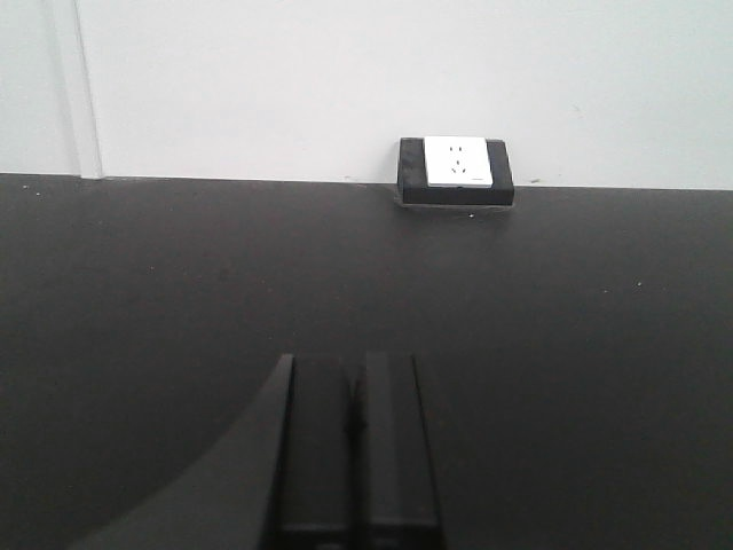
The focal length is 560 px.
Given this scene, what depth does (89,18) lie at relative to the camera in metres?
0.73

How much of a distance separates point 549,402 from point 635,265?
27.8 cm

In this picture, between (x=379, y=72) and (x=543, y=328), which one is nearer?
(x=543, y=328)

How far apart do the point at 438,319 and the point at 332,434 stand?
0.40m

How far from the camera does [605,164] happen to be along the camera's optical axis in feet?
2.71

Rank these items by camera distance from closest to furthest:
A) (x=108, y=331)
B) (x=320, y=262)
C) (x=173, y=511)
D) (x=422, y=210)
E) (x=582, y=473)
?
(x=173, y=511) → (x=582, y=473) → (x=108, y=331) → (x=320, y=262) → (x=422, y=210)

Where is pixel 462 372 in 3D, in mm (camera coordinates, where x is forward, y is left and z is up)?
(415, -80, -90)

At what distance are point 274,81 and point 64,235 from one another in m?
0.33

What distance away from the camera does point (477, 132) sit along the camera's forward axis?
2.623 feet

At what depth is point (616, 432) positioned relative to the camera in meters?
0.36

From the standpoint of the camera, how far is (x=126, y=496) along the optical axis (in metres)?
0.30

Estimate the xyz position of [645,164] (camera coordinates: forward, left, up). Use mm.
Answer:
(826, -423, 125)

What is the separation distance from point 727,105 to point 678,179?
0.12 metres

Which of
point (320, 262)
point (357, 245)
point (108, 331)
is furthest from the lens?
point (357, 245)

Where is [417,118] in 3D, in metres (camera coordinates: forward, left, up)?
(0.789, -0.089, 0.184)

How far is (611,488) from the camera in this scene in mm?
322

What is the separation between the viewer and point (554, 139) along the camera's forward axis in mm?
806

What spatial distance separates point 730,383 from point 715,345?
53 mm

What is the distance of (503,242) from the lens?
0.64 m

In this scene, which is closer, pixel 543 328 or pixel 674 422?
pixel 674 422

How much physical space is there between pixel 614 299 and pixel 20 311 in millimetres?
521

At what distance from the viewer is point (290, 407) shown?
98 mm

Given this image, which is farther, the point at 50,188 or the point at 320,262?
the point at 50,188
